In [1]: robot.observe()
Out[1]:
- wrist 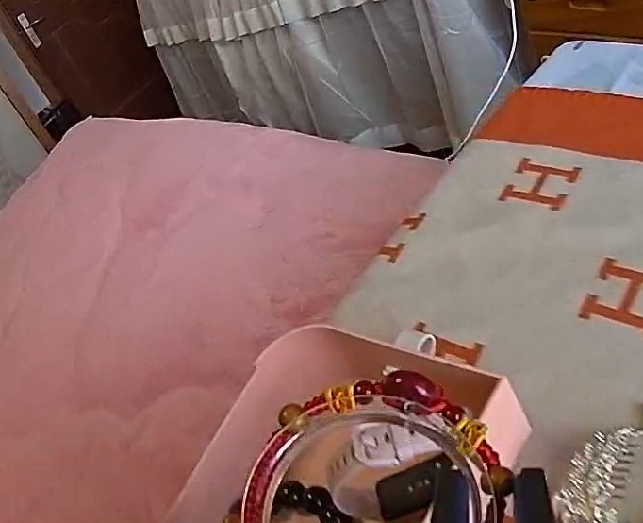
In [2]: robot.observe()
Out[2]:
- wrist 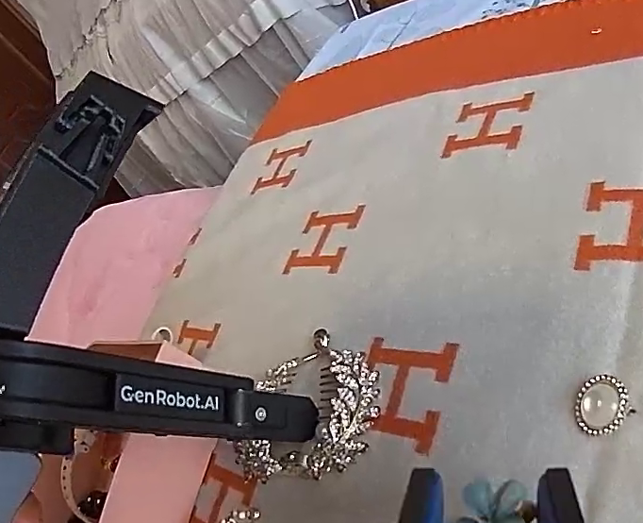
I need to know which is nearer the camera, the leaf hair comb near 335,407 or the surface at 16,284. The surface at 16,284 sits closer.
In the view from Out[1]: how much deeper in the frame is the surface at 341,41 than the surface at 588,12 It's 44.3 cm farther away.
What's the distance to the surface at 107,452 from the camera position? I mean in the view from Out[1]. About 60.5 cm from the camera.
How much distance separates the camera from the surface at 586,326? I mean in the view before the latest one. The depth is 26.8 cm.
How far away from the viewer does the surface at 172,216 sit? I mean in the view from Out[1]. Roughly 89.3 cm from the viewpoint.
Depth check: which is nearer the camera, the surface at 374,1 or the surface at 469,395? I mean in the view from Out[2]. The nearer one is the surface at 469,395.
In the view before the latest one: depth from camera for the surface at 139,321 Approximately 74.4 cm.
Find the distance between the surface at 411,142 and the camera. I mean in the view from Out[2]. Estimated at 32.0 cm.
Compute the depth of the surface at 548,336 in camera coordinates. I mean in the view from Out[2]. Roughly 18.6 cm from the viewpoint.
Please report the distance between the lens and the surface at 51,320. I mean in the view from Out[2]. Close to 113.7 cm.
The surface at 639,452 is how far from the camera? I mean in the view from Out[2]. It's roughly 14.1 cm from the lens.
